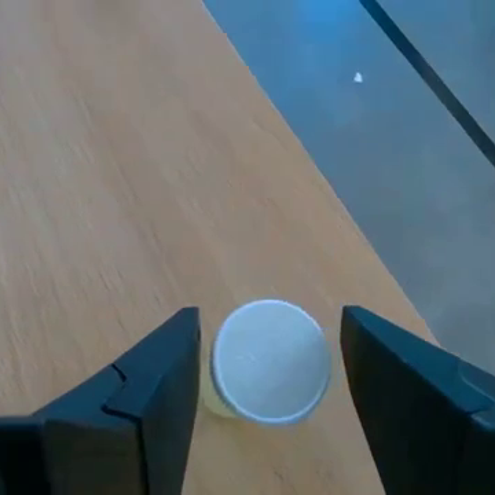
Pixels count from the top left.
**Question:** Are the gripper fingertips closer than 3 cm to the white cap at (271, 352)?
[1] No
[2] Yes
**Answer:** 2

